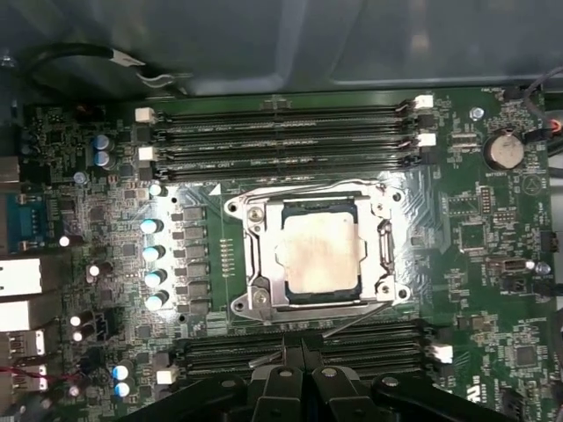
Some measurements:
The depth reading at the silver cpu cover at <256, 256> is 8in.
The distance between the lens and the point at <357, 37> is 6in.
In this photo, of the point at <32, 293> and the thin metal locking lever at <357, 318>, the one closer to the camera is the point at <32, 293>.
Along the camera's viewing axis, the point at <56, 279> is 7in out.
